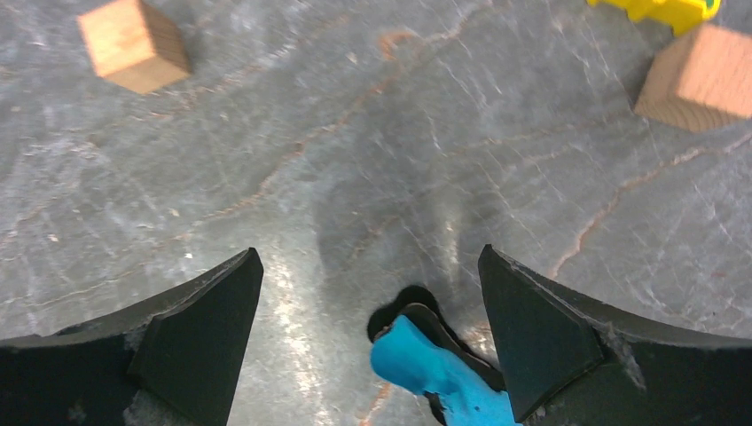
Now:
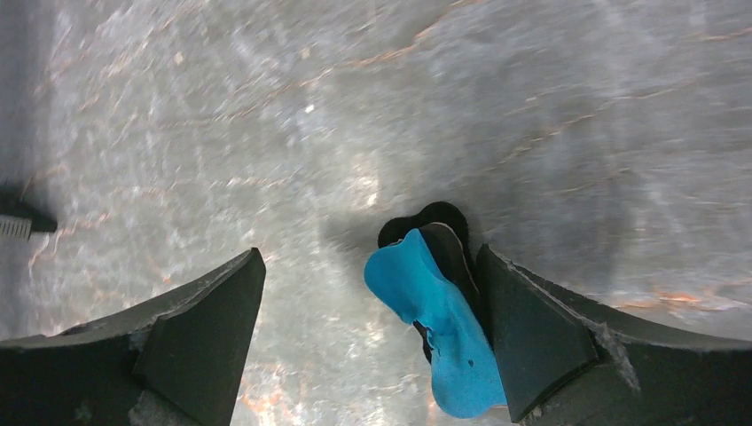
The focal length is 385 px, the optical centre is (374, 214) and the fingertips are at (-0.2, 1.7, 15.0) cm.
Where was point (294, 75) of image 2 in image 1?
[169, 232]
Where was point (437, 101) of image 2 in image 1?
[288, 229]
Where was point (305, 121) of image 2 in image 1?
[187, 266]
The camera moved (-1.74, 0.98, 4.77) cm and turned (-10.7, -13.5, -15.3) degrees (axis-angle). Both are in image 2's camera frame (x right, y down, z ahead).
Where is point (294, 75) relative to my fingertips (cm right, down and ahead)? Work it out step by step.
Match in image 1: (169, 232)
Lens distortion: small
With the camera's turn undone = (169, 232) rotated by (10.7, 13.5, 15.3) degrees = (282, 122)
Parallax in y = 122 − 75 = 47 px
Pixels from centre = 122 − 214 = -92 px
Depth = (focal length × move down − pixels from centre × move ahead) ÷ parallax = (385 × 0.98 − (-92) × 4.77) ÷ 47 = (377.3 − (-438.84)) ÷ 47 = 816.14 ÷ 47 = 17.4 cm
Right of the camera = (x − centre x) × depth ÷ focal length = (294 − 374) × 17.4 ÷ 385 = -3.6 cm
Down from the camera = (y − centre y) × depth ÷ focal length = (75 − 214) × 17.4 ÷ 385 = -6.3 cm
Offset = (right, down, depth) − fingertips = (-3.6, -6.3, 17.4) − (-0.2, 1.7, 15.0) = (-3.4, -8.0, 2.4) cm
Between the fingers? no
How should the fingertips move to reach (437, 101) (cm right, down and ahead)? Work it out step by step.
Match in image 1: (288, 229)
Lens distortion: small
With the camera's turn undone = (288, 229) rotated by (10.7, 13.5, 15.3) degrees = (387, 147)
Parallax in x = 387 − 437 = -50 px
Pixels from centre = 387 − 374 = 13 px
Depth = (focal length × move right − pixels from centre × move ahead) ÷ parallax = (385 × (-1.74) − 13 × 4.77) ÷ (-50) = (-669.9 − 62.01) ÷ (-50) = -731.91 ÷ (-50) = 14.6 cm
Right of the camera = (x − centre x) × depth ÷ focal length = (437 − 374) × 14.6 ÷ 385 = 2.4 cm
Down from the camera = (y − centre y) × depth ÷ focal length = (101 − 214) × 14.6 ÷ 385 = -4.3 cm
Offset = (right, down, depth) − fingertips = (2.4, -4.3, 14.6) − (-0.2, 1.7, 15.0) = (2.6, -6.0, -0.4) cm
Between the fingers? no
